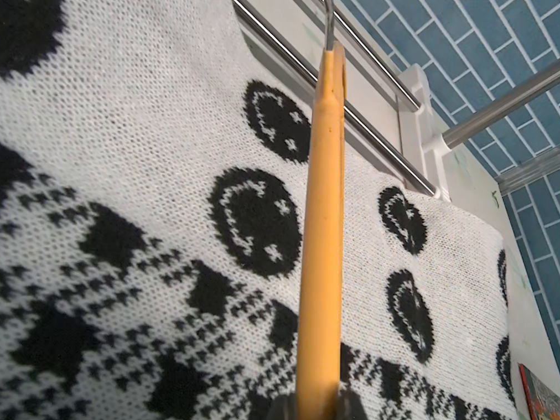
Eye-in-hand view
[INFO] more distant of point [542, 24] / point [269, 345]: point [542, 24]
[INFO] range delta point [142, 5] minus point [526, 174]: -59.7 cm
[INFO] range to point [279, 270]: 19.3 cm
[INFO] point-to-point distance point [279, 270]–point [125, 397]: 8.3 cm
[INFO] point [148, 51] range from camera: 17.7 cm
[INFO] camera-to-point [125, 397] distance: 13.2 cm
